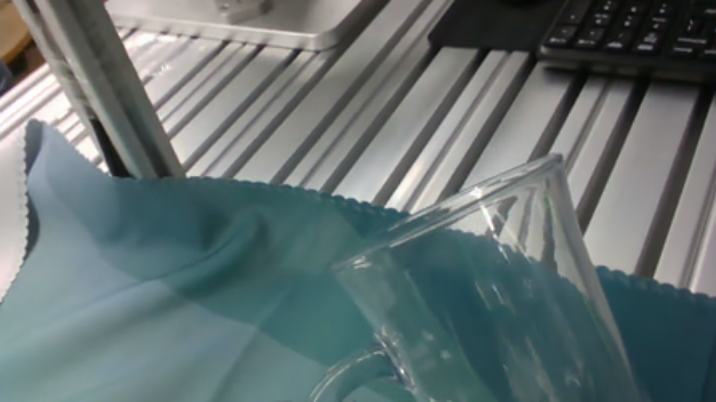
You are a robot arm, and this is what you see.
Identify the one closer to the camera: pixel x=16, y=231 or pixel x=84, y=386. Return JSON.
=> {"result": "pixel x=84, y=386"}
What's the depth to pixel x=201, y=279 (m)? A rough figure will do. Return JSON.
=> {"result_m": 0.42}
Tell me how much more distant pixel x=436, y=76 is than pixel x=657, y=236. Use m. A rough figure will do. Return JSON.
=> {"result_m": 0.16}
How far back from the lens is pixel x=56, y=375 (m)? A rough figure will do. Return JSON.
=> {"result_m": 0.40}
